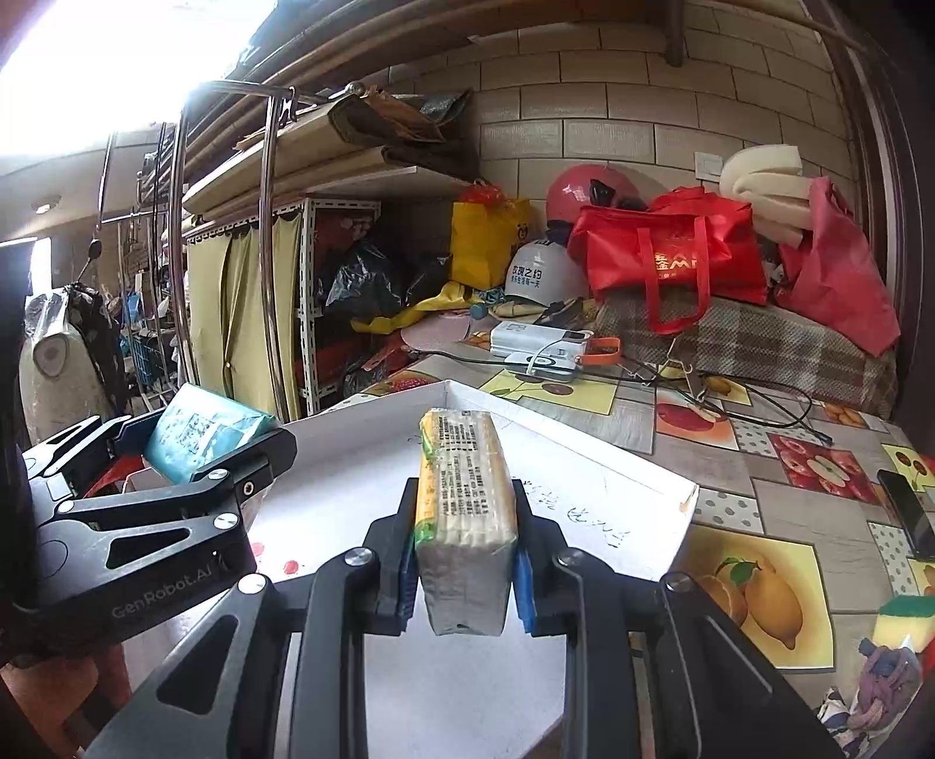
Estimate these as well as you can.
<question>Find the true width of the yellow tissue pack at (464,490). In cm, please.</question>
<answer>~2.7 cm</answer>
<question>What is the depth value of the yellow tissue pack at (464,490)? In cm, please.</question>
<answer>~9.9 cm</answer>
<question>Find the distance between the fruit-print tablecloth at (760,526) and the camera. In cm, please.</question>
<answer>~19.7 cm</answer>
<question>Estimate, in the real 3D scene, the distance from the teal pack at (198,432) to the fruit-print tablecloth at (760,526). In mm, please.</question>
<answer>~369 mm</answer>
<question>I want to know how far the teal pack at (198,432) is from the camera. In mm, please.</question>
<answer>~130 mm</answer>
